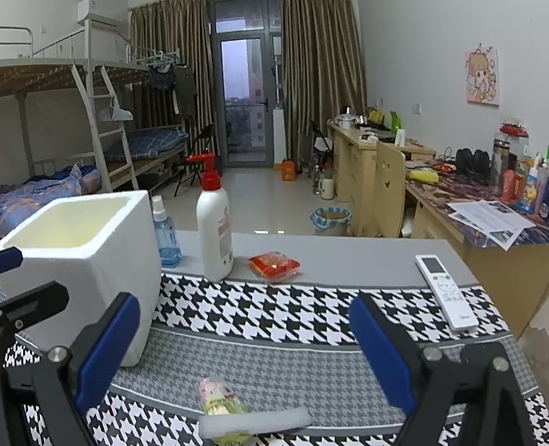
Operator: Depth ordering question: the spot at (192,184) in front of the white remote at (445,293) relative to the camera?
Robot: no
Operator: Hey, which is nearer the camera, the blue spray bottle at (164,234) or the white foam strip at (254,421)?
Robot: the white foam strip
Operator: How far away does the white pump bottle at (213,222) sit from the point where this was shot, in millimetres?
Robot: 392 millimetres
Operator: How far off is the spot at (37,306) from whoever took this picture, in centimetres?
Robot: 10.0 centimetres
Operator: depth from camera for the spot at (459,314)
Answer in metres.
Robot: 0.317 metres
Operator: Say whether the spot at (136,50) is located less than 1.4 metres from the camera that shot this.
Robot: no
